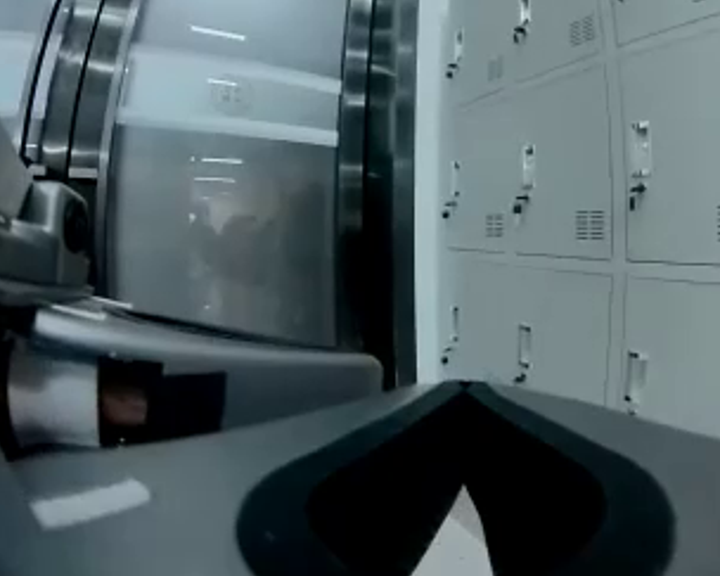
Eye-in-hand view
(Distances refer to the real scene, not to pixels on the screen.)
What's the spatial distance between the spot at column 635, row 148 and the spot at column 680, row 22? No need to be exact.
roughly 26 centimeters
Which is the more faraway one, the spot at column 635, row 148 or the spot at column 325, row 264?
the spot at column 325, row 264
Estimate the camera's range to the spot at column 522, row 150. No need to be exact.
roughly 76 centimeters
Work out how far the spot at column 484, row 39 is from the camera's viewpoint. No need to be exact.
roughly 83 centimeters
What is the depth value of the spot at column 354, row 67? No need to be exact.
roughly 113 centimeters
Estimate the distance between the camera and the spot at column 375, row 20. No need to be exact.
roughly 109 centimeters
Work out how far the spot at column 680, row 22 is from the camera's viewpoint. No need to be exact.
roughly 34 centimeters
